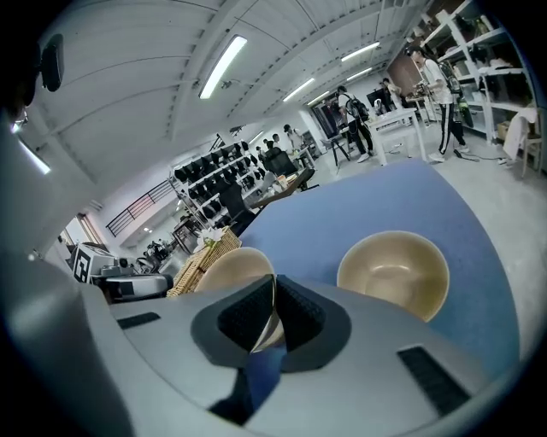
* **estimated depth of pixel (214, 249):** 36.2 cm
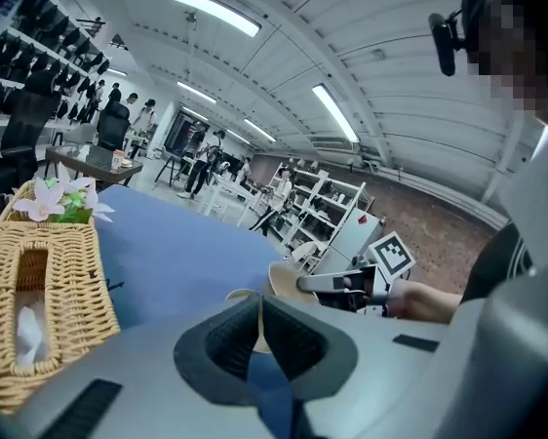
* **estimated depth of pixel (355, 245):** 237.6 cm
